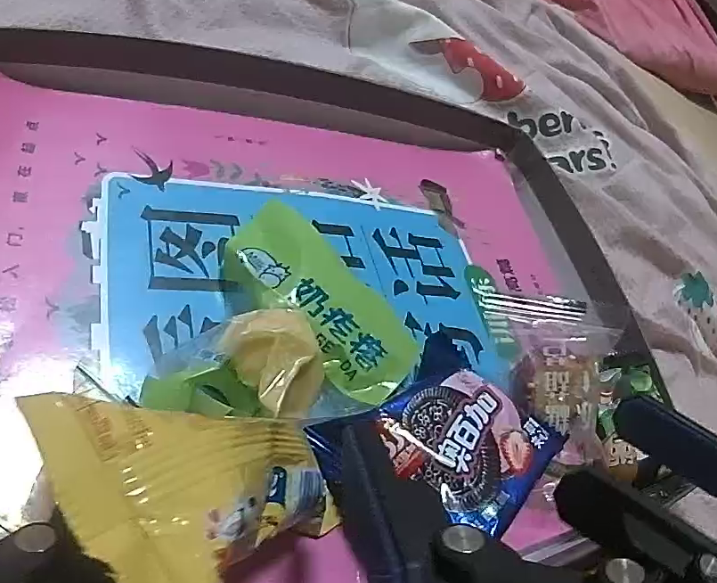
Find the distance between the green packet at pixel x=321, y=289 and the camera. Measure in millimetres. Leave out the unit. 180
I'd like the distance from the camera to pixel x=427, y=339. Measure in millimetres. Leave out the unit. 217
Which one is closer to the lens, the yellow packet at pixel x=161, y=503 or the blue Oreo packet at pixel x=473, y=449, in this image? yellow packet
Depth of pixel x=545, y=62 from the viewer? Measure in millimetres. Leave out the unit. 480
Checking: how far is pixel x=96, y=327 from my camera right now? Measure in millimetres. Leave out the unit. 154
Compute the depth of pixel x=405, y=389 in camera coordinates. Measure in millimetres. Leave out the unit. 168
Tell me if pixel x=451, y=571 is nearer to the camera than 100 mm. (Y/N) Y.
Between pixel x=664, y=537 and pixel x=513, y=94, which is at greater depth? pixel x=513, y=94
